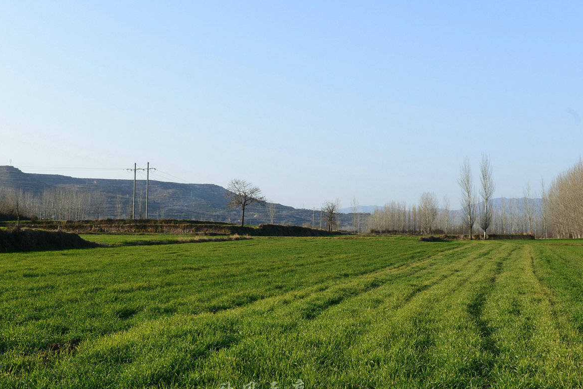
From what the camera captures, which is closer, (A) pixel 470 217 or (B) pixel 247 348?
(B) pixel 247 348

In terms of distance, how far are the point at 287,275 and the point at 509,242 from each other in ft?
196

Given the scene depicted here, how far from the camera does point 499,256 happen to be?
1105 inches

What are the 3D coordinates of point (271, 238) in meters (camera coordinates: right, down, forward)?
(-2.94, 6.36, 50.58)

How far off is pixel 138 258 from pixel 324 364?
16000 millimetres

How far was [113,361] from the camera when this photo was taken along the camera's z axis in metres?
4.65

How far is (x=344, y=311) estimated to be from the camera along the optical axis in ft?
26.7

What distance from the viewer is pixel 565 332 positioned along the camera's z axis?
6.93 m

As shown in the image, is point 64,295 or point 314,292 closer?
point 64,295

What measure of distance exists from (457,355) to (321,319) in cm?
272

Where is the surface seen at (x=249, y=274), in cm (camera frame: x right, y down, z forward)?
(-170, 322, 1405)

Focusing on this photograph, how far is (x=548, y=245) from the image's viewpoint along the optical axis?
49170mm

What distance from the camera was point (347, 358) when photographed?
507 cm

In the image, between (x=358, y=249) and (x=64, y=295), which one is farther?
(x=358, y=249)

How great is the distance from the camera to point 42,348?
516cm

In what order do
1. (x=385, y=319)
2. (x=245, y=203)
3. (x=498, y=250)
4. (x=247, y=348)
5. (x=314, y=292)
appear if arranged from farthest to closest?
1. (x=245, y=203)
2. (x=498, y=250)
3. (x=314, y=292)
4. (x=385, y=319)
5. (x=247, y=348)

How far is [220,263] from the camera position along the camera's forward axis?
17.2 metres

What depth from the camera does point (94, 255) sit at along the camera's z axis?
63.8 feet

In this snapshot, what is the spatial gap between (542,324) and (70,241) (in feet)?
96.1

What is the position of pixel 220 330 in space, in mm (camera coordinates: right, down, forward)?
(-1297, 2473, 6278)

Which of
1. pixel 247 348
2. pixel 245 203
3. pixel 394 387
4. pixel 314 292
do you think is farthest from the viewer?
pixel 245 203

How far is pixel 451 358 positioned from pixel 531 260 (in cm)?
2343

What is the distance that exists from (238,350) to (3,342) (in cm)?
376
